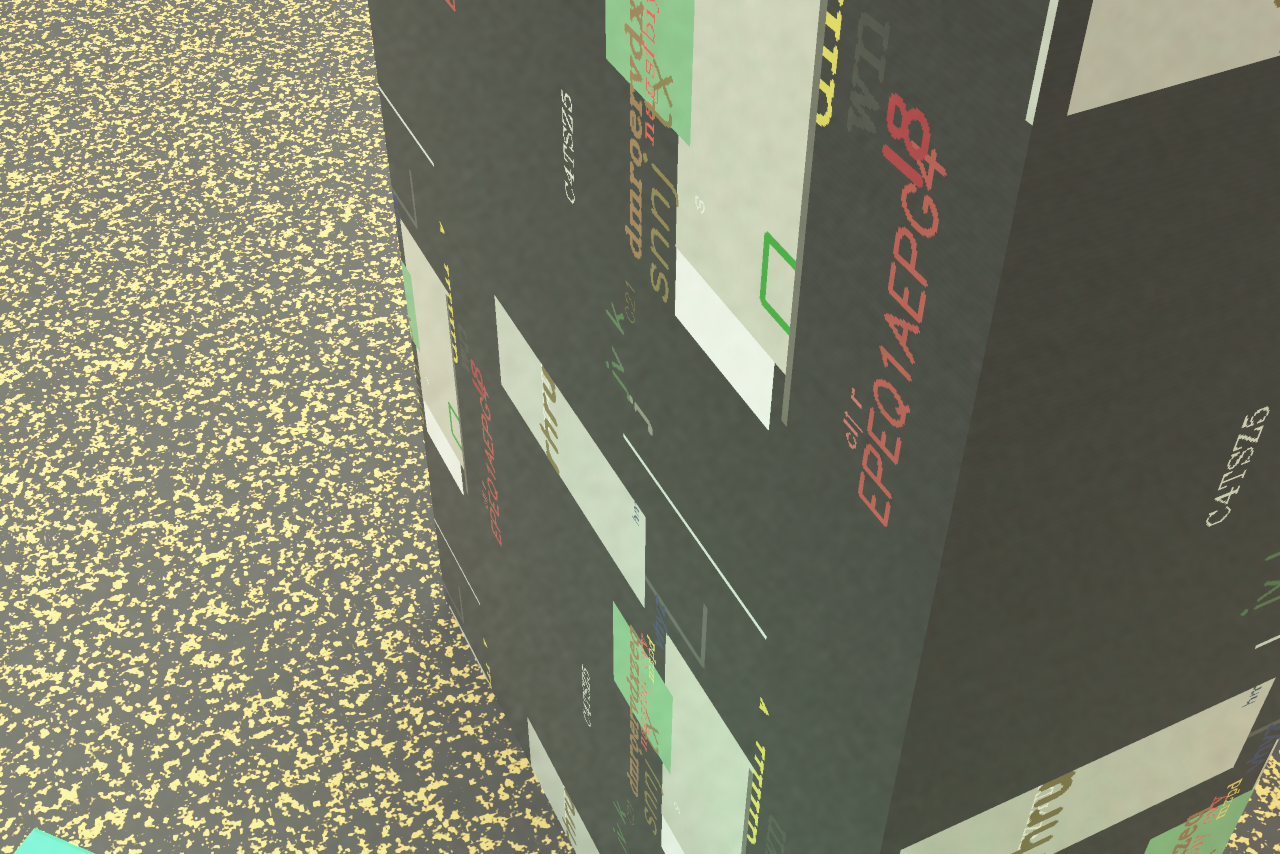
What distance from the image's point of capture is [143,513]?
1.147 ft

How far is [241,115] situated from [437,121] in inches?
11.24

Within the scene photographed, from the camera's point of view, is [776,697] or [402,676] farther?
[402,676]

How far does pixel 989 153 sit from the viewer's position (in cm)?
9.7

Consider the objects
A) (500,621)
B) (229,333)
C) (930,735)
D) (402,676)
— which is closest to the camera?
(930,735)

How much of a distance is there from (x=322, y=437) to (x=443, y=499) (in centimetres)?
8.2

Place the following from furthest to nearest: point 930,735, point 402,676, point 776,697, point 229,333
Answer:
1. point 229,333
2. point 402,676
3. point 776,697
4. point 930,735

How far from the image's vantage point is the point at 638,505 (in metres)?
0.186

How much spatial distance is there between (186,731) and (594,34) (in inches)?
7.99

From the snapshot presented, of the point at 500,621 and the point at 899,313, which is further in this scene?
the point at 500,621

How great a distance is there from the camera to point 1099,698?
149 millimetres

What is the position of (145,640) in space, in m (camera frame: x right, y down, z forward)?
(-0.106, 0.046, 0.322)

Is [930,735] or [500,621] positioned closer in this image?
[930,735]

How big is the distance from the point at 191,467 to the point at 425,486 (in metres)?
0.057

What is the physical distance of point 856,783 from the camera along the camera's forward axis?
5.86 inches

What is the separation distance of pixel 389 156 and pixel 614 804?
0.374ft

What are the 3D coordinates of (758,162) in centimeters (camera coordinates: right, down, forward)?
(1.0, -2.3, 12.8)

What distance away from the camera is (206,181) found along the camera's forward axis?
0.451 m

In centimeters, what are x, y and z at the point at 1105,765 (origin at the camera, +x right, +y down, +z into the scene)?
(5.0, 3.6, 16.1)

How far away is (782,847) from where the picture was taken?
0.175m

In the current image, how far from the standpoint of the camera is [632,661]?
20.9 cm

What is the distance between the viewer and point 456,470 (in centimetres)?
27.8
